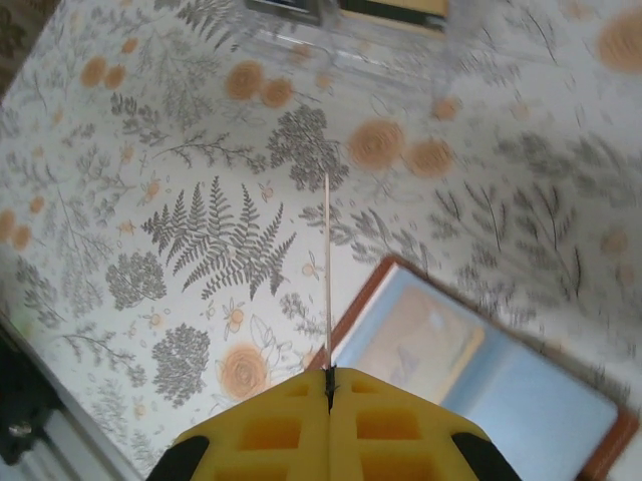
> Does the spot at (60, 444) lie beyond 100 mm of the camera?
yes
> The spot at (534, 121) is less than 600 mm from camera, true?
yes
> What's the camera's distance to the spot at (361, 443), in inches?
2.4 in
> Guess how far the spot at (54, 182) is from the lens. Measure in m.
0.423 m
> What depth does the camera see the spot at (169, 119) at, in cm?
37.8 cm
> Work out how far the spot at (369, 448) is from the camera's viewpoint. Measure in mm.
59 mm
